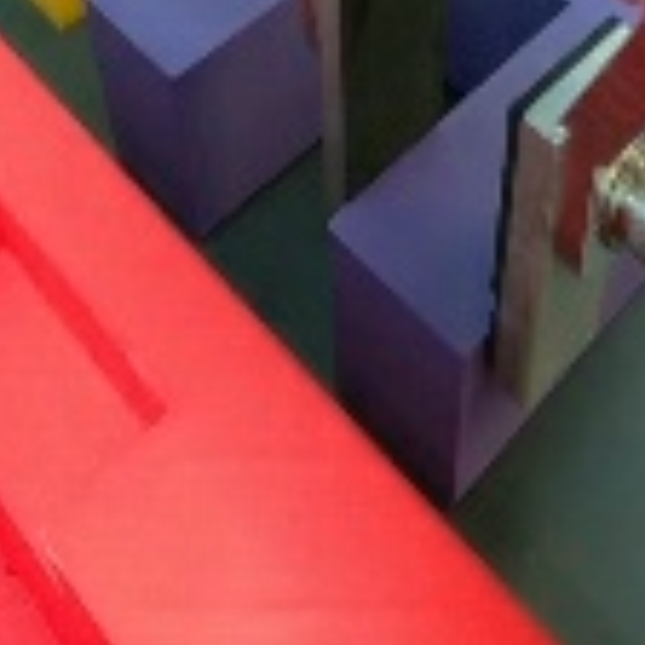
**Which sits closer to the camera, the surface at (636, 382) or the surface at (20, 440), in this frame?**
The surface at (20, 440).

**How far into the scene is the surface at (486, 296), counting from the camera?**
0.147 m.

**Could you estimate how far the surface at (95, 498) is from the camera?**
0.095 m.

**Measure the straight-line distance from the surface at (457, 302) to the surface at (636, 382).**
0.042 m.

**Give the depth of the surface at (267, 573) relative to the camera.**
0.089 m.

**What's the straight distance from the surface at (267, 573) over to the surface at (20, 440)?**
0.039 m.

**I'd like to know the distance between the surface at (123, 302) and the surface at (486, 296).**
0.063 m.

**what depth is the surface at (123, 302) at**
0.108 m.

